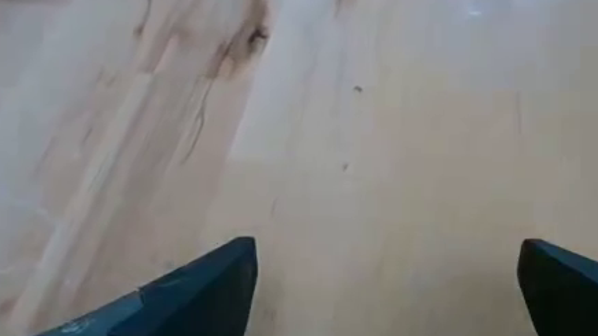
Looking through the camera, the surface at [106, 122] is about 0.15 meters away.
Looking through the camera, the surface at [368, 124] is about 0.14 meters away.
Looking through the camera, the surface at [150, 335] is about 0.07 meters away.
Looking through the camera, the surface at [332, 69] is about 0.15 meters away.
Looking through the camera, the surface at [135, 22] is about 0.18 meters away.
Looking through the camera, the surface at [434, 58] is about 0.15 meters away.
